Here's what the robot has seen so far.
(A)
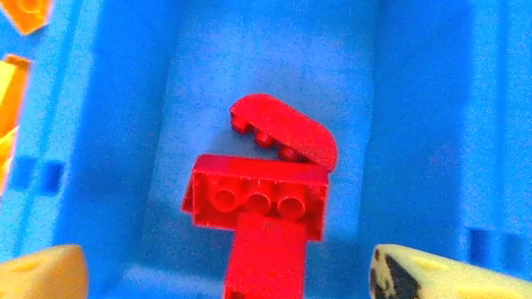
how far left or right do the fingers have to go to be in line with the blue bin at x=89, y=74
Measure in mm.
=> In the left-right direction, the blue bin at x=89, y=74 is displaced from the claw by 50 mm to the left.
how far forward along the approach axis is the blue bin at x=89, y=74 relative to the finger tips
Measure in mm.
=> The remaining forward travel before the fingers are even with the blue bin at x=89, y=74 is 68 mm.
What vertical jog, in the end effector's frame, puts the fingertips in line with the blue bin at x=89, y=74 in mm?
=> The TCP, moving up or down in the tool frame to center on the blue bin at x=89, y=74, needs to go 22 mm up.
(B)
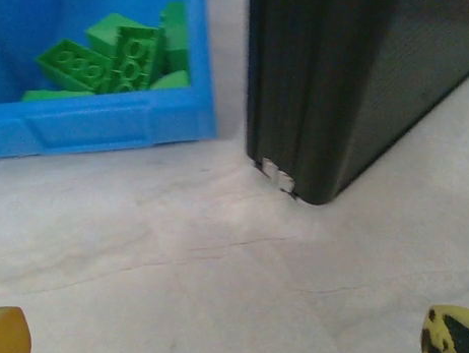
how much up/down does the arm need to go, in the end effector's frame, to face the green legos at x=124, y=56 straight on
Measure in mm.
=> In the end effector's frame, the green legos at x=124, y=56's up/down displacement from the approach line is 24 mm up.
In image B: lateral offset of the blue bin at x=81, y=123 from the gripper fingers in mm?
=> Lining my fingers up with the blue bin at x=81, y=123 takes a sideways move of 83 mm to the left.
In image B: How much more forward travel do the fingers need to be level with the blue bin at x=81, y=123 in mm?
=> Along the tool axis, the blue bin at x=81, y=123 sits beyond the tool tip by 156 mm.
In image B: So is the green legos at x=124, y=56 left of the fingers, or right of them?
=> Relative to the gripper, the green legos at x=124, y=56 is on the left.
